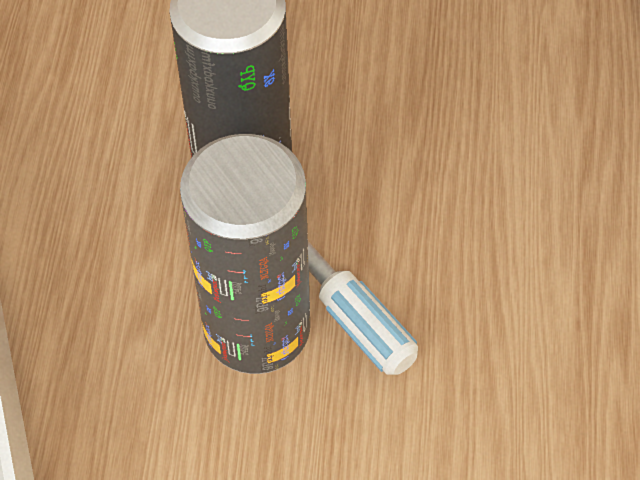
Question: farther from camera: the screwdriver near column 363, row 317 or the can near column 249, row 250? Tell me briefly.
Answer: Probably the screwdriver.

Question: How far off is pixel column 273, row 191 from whoever took this picture? Round it. Tell me briefly.
Answer: That's 61 cm.

Question: Estimate the true distance between the can near column 249, row 250 and the screwdriver near column 363, row 317. Round it. Tell me briefly.
Answer: About 11 cm, straight-line.

Question: What's the camera depth reading for pixel column 230, row 15? Round it. Tell me briefly.
Answer: 66 cm, roughly.

Question: How far is pixel column 233, row 350 from me, looking through this camera? Round it. Tell me briefly.
Answer: Roughly 69 cm from the viewpoint.

Question: Under 54 cm from the camera, pixel column 54, row 56?
Answer: no

Question: Tell me the distance from the viewpoint to pixel column 448, row 287. Round it. Tell me briefly.
Answer: Approximately 74 cm.

Question: What distance separates pixel column 511, row 204 from the camera? Round it. Tell me briefly.
Answer: I'd say 76 cm.

